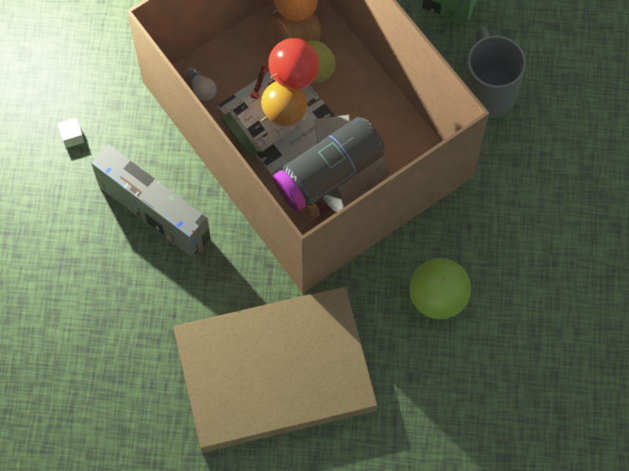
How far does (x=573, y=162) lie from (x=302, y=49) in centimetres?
44.9

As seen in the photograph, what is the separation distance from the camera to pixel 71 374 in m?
2.20

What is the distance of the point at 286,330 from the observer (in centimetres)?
219.4

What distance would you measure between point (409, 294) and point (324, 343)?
0.477ft

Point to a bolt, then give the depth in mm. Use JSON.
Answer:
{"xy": [259, 83], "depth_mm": 2240}

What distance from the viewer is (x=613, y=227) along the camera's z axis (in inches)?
89.70

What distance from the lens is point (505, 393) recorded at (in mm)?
2195

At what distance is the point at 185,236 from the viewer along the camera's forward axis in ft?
7.17

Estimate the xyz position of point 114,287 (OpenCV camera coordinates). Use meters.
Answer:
(-0.278, 0.073, 2.245)

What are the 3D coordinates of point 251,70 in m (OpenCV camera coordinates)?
(-0.091, -0.242, 2.358)

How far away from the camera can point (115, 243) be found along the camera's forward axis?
7.439ft

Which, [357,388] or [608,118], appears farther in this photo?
[608,118]

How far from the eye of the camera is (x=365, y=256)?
89.07 inches

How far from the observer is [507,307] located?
88.08 inches

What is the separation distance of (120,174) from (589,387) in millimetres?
702

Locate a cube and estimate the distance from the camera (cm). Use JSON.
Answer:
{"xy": [71, 133], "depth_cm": 229.5}

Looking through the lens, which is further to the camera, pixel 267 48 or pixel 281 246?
pixel 267 48

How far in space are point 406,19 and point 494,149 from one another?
27.5cm
